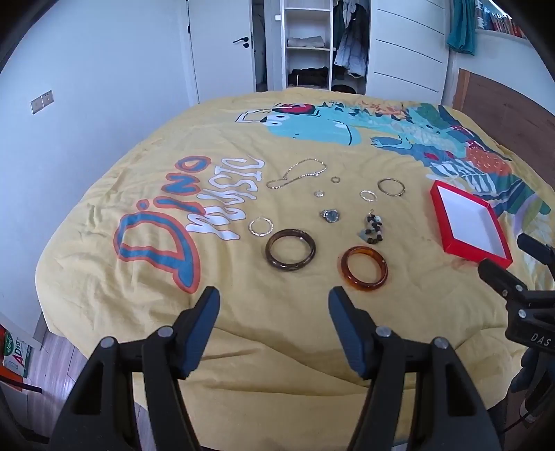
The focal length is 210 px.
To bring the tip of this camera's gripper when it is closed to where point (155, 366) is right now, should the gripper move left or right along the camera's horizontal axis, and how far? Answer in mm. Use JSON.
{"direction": "left", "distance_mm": 39}

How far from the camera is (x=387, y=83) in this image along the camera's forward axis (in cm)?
119.4

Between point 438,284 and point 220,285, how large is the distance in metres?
0.340

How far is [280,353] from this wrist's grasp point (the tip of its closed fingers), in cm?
13.4

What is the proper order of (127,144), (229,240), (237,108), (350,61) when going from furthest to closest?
(127,144), (350,61), (237,108), (229,240)

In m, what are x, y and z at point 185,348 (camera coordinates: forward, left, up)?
(0.066, 0.033, -0.043)

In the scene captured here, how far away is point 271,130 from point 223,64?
1.649m

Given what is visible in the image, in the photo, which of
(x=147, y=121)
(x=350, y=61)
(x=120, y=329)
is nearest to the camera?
(x=120, y=329)

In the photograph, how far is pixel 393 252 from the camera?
12.32 inches

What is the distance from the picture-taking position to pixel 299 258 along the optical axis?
311 millimetres

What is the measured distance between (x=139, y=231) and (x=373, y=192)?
1.602 ft

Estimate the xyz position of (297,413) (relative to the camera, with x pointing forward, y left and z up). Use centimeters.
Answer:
(15.4, -2.2, -17.6)

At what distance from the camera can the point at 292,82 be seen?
58.21 inches

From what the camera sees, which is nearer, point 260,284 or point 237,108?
point 260,284

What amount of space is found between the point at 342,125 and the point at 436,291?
65.6 cm

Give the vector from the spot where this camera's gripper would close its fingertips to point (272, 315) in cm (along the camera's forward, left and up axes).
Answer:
(12.0, 0.2, -6.6)

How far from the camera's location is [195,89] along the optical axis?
1892 mm

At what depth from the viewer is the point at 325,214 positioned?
0.379 meters

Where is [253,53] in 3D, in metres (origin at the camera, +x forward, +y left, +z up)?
(1.369, 0.188, 1.583)

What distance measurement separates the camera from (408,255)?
30.7cm

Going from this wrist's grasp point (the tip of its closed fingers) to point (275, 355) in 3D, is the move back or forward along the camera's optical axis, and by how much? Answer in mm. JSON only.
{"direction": "forward", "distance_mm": 77}

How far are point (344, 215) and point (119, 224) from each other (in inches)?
18.12

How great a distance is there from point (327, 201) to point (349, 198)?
0.050 meters

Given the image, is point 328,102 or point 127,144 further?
point 127,144

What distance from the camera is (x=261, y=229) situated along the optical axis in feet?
1.150

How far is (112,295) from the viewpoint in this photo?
0.265m

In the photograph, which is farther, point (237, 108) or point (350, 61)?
point (350, 61)
